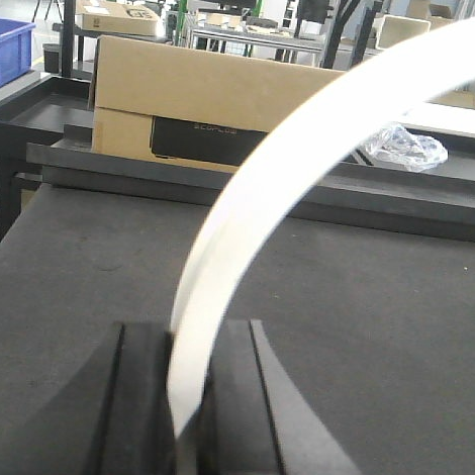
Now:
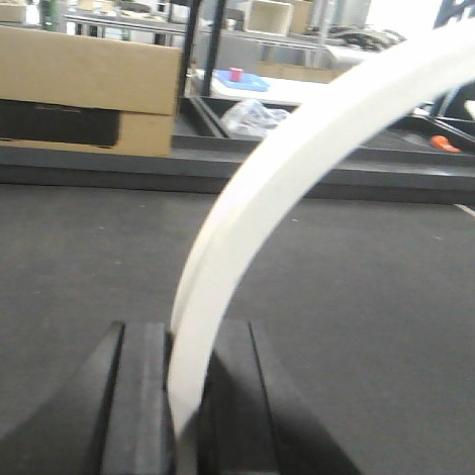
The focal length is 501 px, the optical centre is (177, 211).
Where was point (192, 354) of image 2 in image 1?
moved
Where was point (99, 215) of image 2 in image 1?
hidden
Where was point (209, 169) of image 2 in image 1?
[366, 201]
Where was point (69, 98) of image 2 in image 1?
[228, 119]
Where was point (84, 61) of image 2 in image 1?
[248, 83]
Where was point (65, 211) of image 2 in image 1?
hidden
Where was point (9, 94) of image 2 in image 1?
[171, 113]
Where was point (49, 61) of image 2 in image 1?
[214, 82]
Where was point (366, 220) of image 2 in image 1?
out of view
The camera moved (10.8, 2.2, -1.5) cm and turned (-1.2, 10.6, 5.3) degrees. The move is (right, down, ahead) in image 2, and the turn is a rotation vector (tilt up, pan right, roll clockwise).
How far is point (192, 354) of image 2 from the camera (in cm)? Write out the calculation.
In image 1: it moved, so can't triangulate
Depth by eye ≈ 9.2 cm
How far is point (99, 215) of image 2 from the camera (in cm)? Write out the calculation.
In image 1: hidden, so can't triangulate
Depth by eye ≈ 91.0 cm
